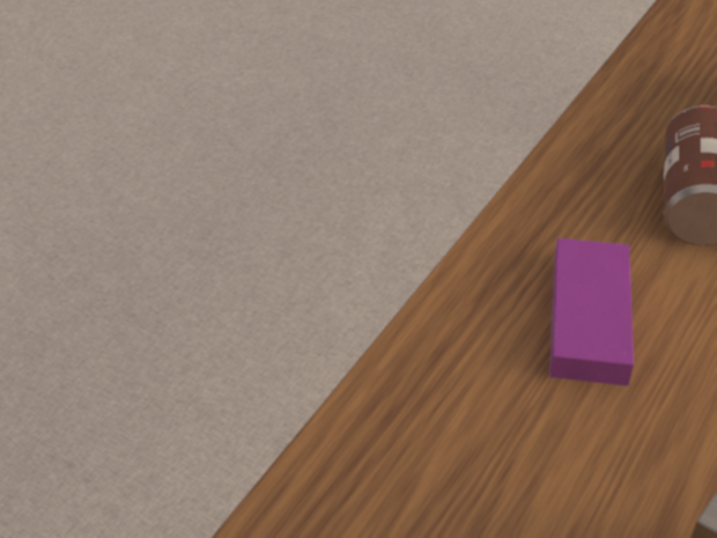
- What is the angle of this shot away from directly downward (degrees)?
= 46
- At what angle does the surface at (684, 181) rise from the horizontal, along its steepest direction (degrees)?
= 41
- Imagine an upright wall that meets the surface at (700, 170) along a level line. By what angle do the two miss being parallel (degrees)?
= 73
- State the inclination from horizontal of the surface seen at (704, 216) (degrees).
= 90
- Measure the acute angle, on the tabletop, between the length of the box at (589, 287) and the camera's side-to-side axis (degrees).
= 81
